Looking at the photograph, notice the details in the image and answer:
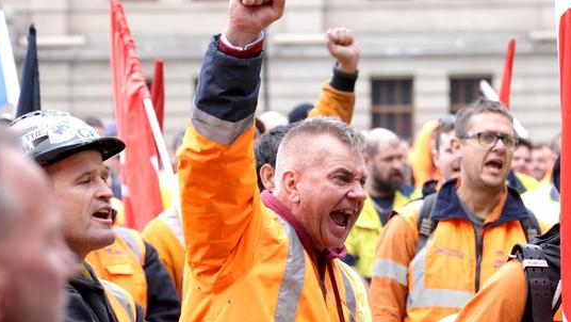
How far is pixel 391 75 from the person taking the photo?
5758 centimetres

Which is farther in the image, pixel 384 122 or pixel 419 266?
pixel 384 122

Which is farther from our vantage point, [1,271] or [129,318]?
[129,318]

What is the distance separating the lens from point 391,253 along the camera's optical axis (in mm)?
12021

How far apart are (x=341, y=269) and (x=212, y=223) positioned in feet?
5.17

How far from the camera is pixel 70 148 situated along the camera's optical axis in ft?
25.4

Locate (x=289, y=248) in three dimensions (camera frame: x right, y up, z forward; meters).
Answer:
(0.01, -0.27, 8.19)

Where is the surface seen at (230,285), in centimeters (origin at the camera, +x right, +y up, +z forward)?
(-16, -37, 796)

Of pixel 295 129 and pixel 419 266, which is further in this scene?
pixel 419 266

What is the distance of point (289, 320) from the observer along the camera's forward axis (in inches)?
314

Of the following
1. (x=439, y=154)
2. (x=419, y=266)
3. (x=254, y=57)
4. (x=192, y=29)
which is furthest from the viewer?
(x=192, y=29)

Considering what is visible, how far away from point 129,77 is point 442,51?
42287 millimetres

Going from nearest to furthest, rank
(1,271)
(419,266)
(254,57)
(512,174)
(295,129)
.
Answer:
(1,271) → (254,57) → (295,129) → (419,266) → (512,174)

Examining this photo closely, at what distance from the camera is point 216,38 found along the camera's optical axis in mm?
7302

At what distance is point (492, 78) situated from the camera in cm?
5682

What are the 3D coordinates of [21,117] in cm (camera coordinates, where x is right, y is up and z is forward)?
(-80, 13, 807)

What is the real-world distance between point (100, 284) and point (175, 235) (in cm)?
437

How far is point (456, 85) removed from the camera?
57.9m

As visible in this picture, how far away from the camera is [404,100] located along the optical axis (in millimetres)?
58204

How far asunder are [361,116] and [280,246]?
48768 mm

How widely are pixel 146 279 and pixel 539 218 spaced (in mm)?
2808

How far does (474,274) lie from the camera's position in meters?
11.9

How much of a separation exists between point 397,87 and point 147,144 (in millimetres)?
43248
